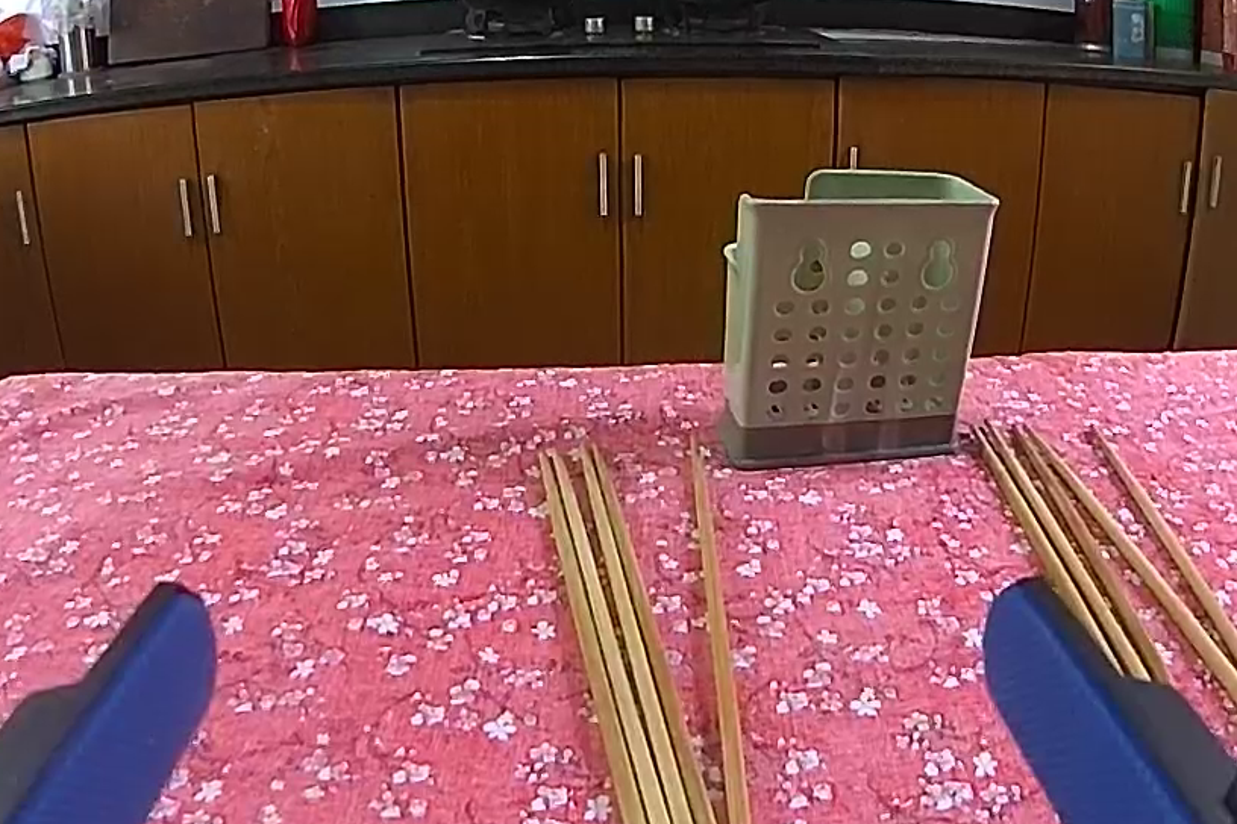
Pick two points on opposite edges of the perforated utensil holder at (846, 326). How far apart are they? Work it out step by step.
True size ~ 15.9 cm
Opposite edges: (854, 461), (864, 169)
Size in the image = sqrt((864 - 854)**2 + (461 - 169)**2) = 292 px
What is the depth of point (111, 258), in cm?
161.9
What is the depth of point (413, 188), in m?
1.596
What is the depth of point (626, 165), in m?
1.597
